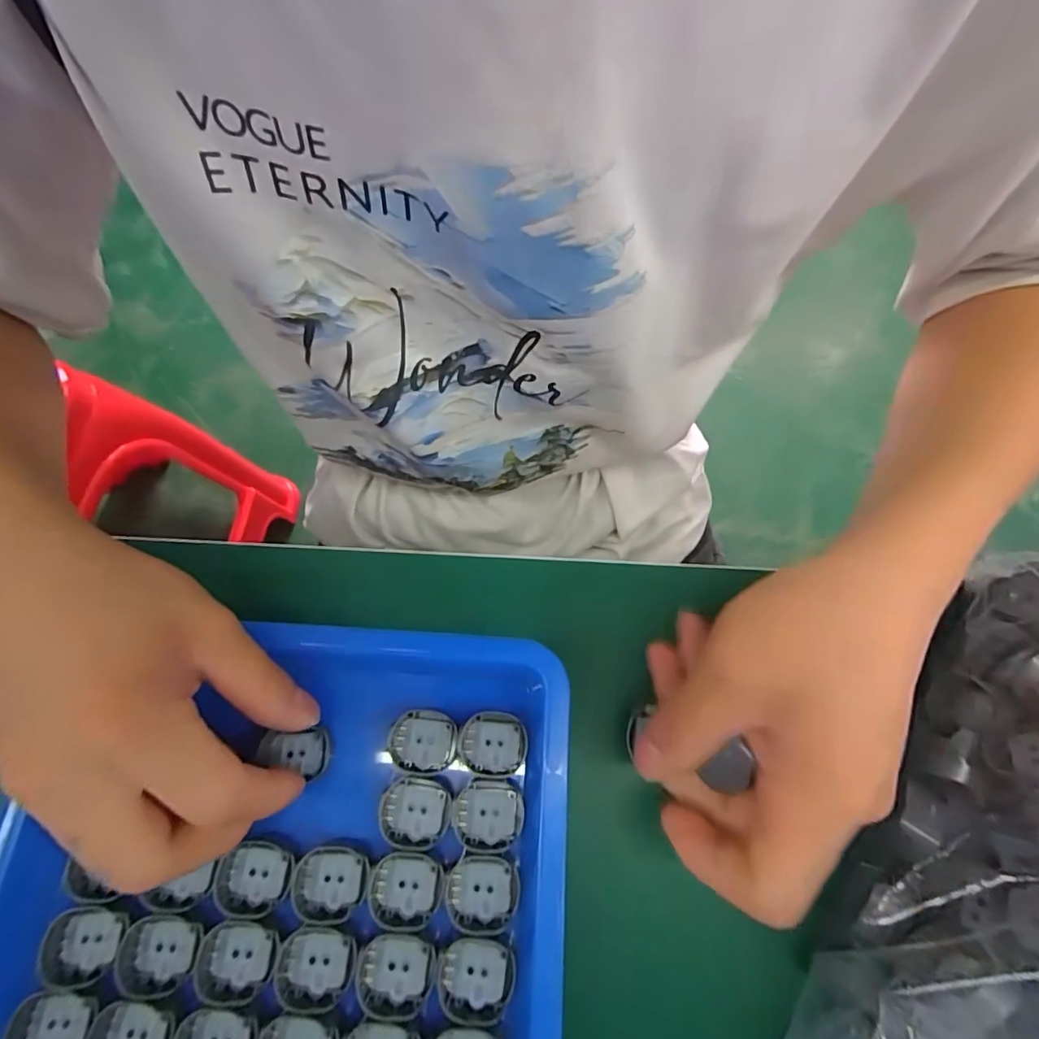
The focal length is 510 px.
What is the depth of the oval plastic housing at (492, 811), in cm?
20.7
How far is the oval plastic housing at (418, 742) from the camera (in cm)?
21.8
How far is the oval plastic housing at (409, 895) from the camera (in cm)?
19.9
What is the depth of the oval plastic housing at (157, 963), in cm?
19.2
